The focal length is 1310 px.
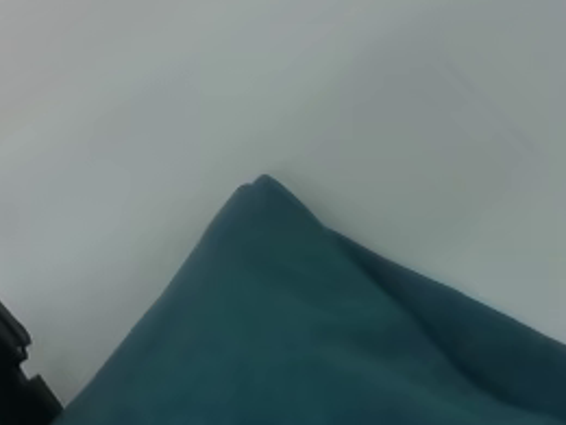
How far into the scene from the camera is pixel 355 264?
39.0 cm

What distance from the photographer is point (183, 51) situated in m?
0.459

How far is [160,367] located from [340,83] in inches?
4.47

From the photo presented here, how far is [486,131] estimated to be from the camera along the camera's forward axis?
1.326ft

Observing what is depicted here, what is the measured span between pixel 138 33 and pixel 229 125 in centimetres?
6.0

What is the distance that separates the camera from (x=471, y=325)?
37.0cm

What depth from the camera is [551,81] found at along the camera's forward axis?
0.407 meters

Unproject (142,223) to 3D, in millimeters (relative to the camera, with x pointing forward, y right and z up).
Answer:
(423, -45, -4)

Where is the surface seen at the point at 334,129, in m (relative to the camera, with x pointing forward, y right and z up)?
(0.421, 0.016, 0.026)

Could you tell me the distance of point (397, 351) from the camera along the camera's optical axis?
0.369 m

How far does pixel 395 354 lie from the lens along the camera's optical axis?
36.9cm

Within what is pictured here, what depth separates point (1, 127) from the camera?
464mm

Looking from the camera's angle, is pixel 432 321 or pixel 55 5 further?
pixel 55 5

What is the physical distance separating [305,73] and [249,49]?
25 mm

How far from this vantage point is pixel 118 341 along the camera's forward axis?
0.402 metres

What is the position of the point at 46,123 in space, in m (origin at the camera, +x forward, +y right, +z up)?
(0.459, -0.082, 0.031)

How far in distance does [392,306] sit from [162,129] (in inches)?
4.35

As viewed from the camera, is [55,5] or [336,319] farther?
[55,5]

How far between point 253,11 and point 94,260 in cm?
10.6

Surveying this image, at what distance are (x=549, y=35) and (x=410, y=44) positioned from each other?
0.145 ft
